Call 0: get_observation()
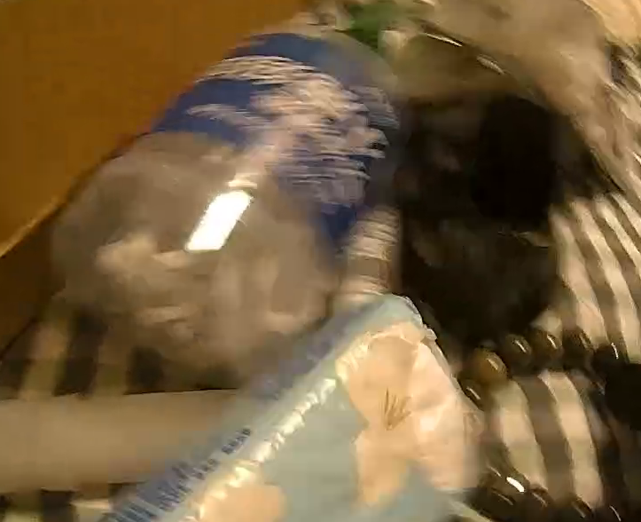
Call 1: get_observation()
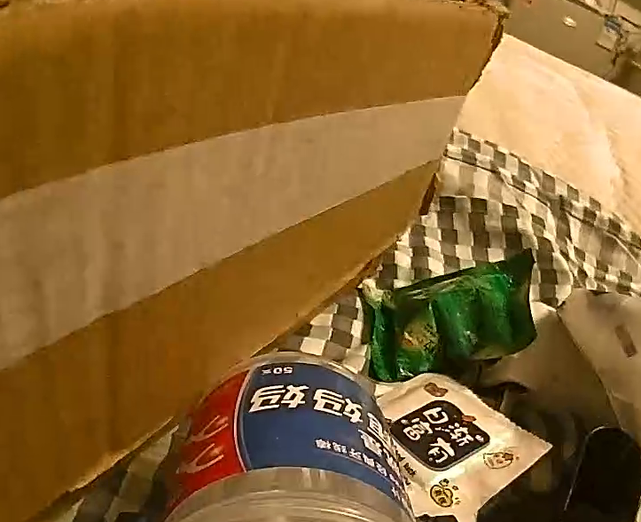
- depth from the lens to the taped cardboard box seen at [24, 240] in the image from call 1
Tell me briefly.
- 6.4 centimetres, roughly.
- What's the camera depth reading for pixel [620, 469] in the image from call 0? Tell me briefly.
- Maybe 12.8 centimetres.
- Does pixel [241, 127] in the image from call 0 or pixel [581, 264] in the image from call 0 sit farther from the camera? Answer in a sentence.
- Pixel [581, 264] in the image from call 0 is the farther one.
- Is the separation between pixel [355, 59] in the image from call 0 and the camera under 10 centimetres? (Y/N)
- N
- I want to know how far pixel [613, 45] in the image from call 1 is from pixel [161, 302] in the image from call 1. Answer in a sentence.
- I get 201.2 centimetres.
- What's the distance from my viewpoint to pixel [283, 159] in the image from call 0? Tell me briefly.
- 11.5 centimetres or so.
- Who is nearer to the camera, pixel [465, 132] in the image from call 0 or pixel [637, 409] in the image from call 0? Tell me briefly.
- Should be pixel [637, 409] in the image from call 0.
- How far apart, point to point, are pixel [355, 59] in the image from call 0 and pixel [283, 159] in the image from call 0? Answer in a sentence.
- It comes to 4.7 centimetres.
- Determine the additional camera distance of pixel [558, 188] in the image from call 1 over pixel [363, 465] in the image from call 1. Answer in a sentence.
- I'd say 23.6 centimetres.
